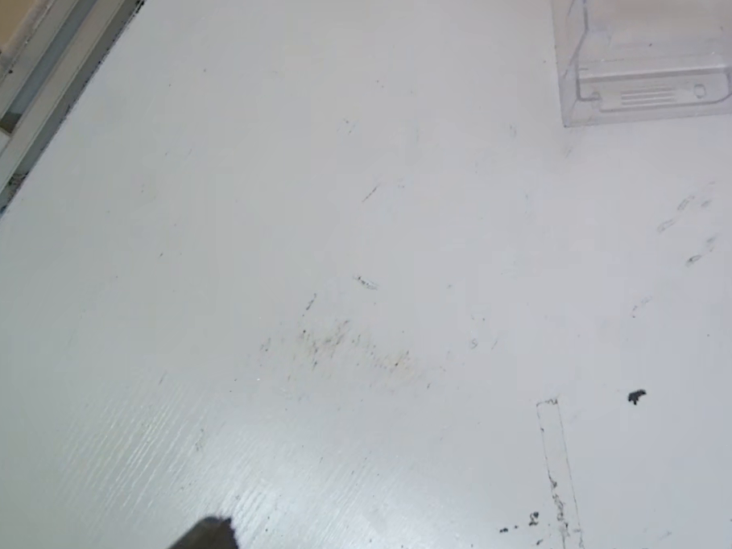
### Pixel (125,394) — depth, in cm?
31.3 cm

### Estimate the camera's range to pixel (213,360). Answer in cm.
30.6 cm

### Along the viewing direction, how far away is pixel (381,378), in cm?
29.6 cm

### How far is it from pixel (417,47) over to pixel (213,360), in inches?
7.3 in

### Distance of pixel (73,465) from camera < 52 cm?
yes

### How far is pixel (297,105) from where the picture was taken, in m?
0.294 m

